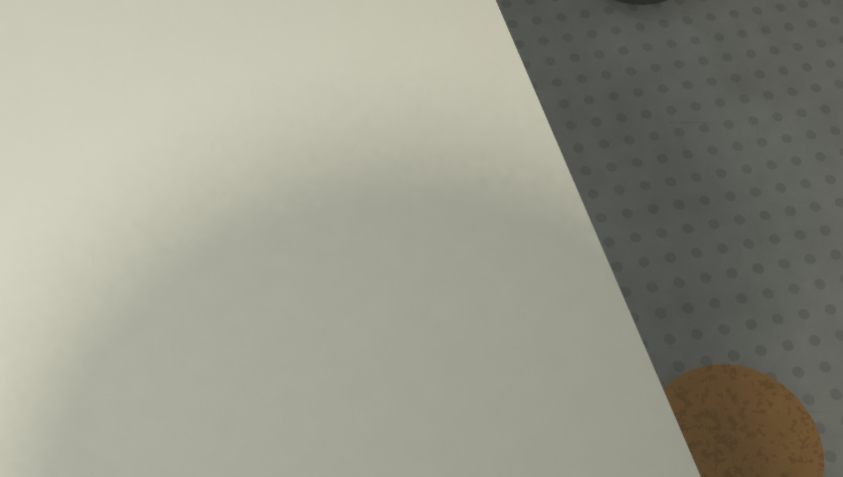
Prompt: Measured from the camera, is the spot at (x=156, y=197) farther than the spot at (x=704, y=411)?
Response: nope

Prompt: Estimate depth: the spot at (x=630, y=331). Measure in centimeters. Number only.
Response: 19.2

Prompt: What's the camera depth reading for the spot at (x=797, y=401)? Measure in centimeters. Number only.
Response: 63.4

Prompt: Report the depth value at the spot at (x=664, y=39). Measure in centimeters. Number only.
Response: 74.9

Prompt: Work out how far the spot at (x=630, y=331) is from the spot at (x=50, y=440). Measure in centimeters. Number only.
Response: 9.5

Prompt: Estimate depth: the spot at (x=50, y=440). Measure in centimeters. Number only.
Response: 17.7

